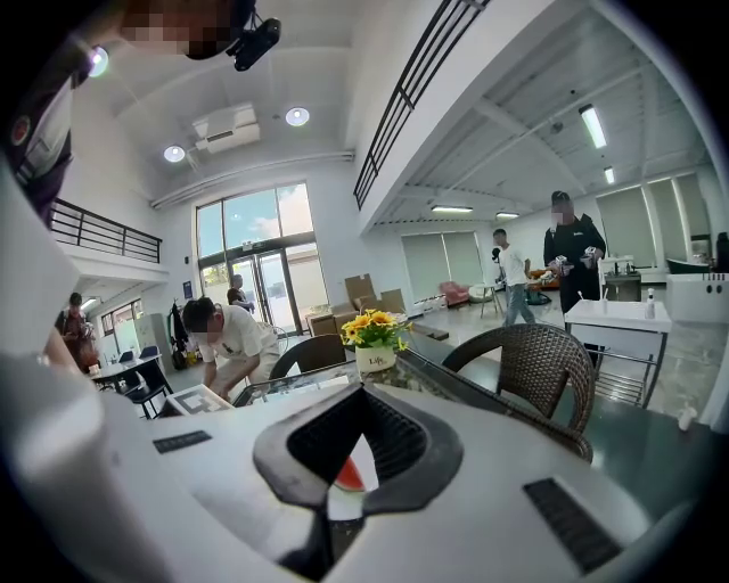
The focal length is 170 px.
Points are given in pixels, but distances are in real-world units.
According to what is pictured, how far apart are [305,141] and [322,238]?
2.74m

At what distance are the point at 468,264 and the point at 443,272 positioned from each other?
105.7cm

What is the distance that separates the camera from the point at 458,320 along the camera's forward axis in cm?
349.1

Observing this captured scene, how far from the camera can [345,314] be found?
337.2cm

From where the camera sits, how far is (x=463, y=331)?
2.85 metres

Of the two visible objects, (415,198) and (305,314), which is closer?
(415,198)

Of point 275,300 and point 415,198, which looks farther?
point 275,300

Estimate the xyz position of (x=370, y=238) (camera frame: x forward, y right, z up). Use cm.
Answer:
(438.9, 13.9, 156.1)

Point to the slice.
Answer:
(341, 475)

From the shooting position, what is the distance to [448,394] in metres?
0.31

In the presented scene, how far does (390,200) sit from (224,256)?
4235 mm

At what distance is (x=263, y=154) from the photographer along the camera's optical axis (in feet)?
10.68

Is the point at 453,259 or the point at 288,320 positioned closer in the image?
the point at 288,320

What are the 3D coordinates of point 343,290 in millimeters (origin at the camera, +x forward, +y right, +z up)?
(4272, -551, 171)

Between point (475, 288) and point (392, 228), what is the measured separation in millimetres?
2954

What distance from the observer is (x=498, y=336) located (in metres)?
0.54

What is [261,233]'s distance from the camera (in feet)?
12.87

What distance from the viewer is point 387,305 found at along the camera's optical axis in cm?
430.8
